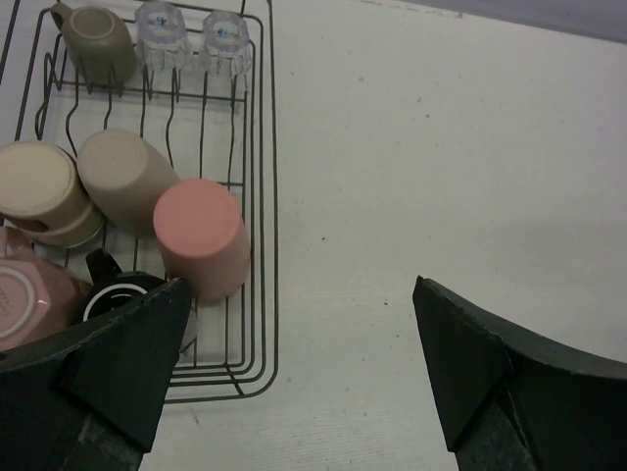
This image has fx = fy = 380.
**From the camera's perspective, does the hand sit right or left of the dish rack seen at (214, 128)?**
right

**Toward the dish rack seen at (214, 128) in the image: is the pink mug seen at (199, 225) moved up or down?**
up

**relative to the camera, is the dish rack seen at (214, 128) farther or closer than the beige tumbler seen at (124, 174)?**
farther

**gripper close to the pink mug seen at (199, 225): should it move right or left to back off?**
right

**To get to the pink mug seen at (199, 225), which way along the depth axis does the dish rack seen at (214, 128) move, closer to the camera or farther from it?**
closer

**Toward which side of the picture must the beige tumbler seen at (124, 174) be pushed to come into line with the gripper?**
right

